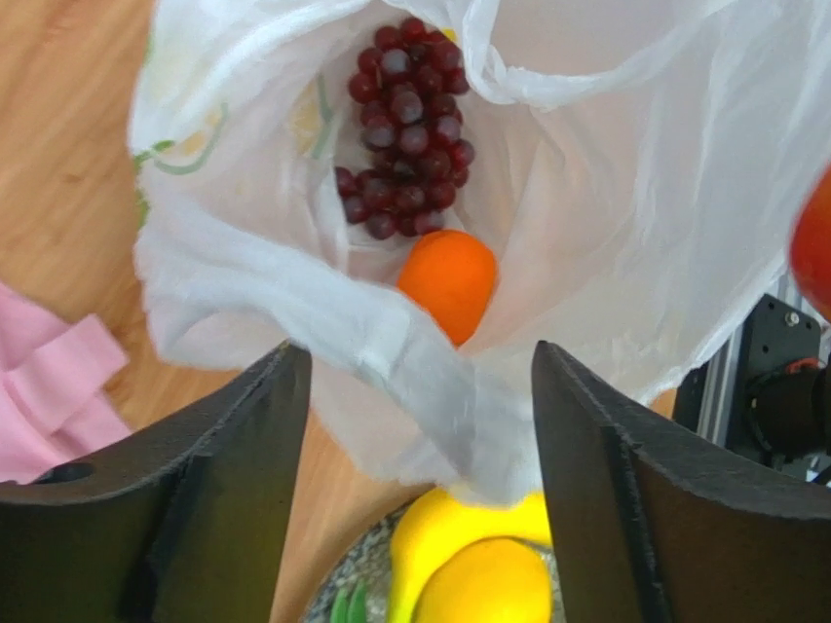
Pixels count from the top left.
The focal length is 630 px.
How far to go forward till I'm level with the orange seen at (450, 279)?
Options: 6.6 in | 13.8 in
6.6 in
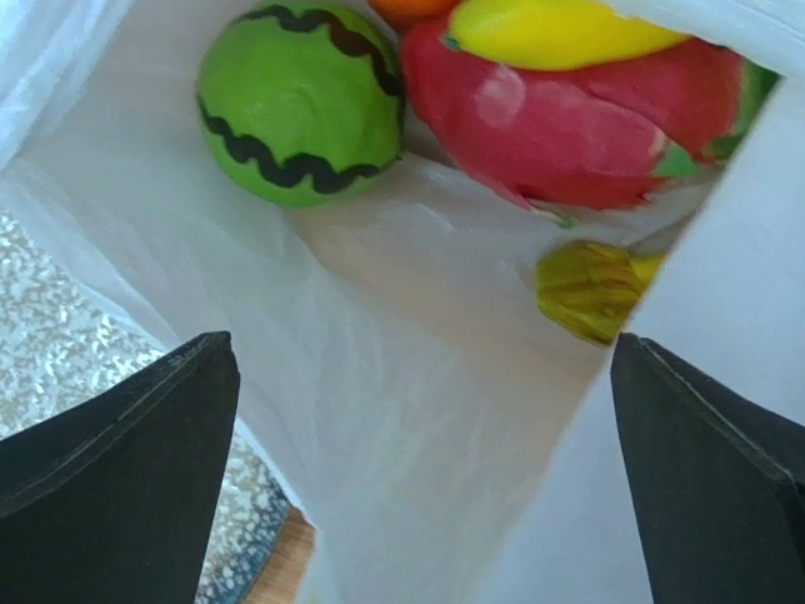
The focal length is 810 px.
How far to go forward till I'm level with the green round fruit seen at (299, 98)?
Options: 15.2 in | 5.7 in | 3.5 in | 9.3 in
5.7 in
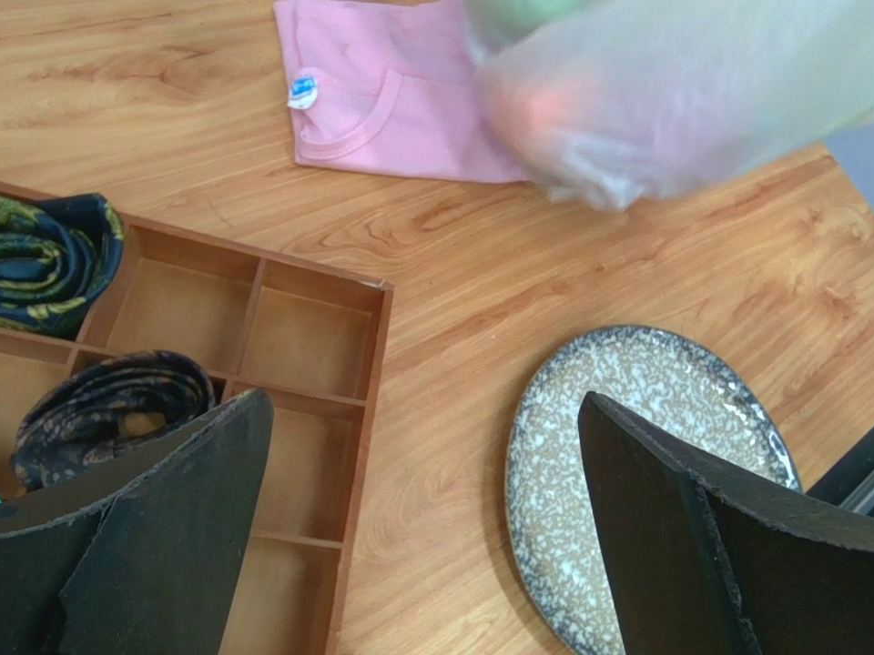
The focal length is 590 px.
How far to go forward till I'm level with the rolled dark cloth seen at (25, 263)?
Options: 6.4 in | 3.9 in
6.4 in
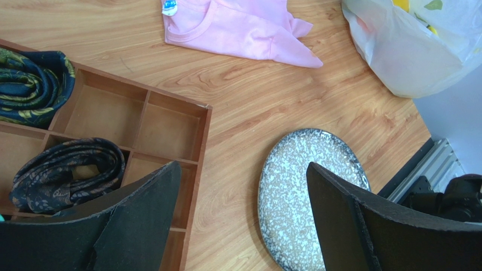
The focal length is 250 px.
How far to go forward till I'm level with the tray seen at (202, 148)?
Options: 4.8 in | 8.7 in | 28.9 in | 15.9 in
4.8 in
